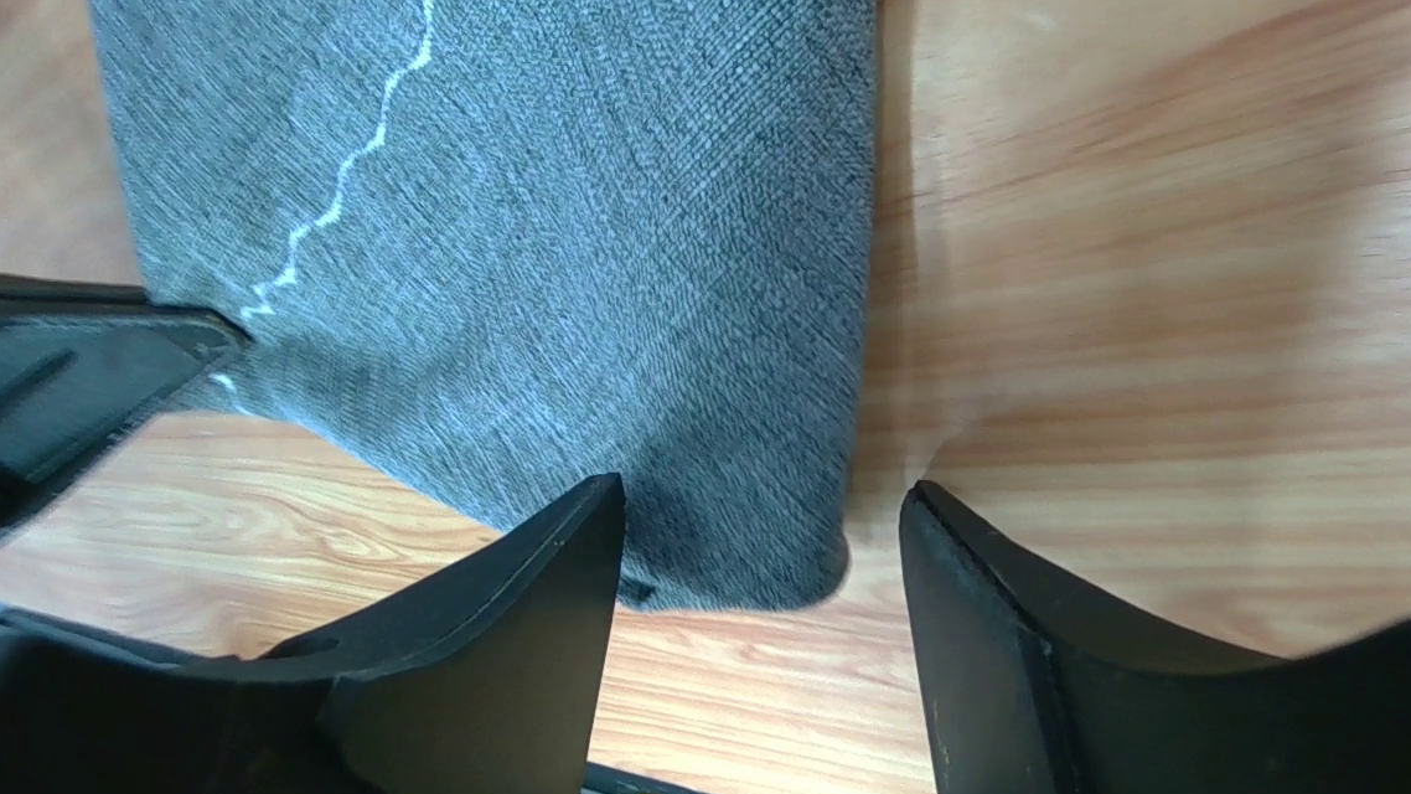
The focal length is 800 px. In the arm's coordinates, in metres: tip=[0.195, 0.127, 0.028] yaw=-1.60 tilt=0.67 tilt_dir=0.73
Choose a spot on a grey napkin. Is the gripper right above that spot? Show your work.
Grey napkin: at (499, 168)
Going straight down, the gripper lands at: (762, 491)
Offset right in the picture ≈ -0.062 m
Offset up in the picture ≈ 0.055 m
Picture right, in the arm's axes = (cos(yaw), sin(yaw)) = (cos(-1.60), sin(-1.60)) = (-0.029, -1.000)
Picture up, in the arm's axes = (-sin(yaw), cos(yaw)) = (1.000, -0.029)
Move = offset right × picture right + offset up × picture up = -0.062 × (-0.029, -1.000) + 0.055 × (1.000, -0.029) = (0.057, 0.060) m
Target = tip + move = (0.195, 0.127) + (0.057, 0.060) = (0.252, 0.187) m
Length of the move = √(0.057² + 0.060²) = 0.083 m
Lined up (within 0.02 m)? 0.083 ≥ 0.02, so no
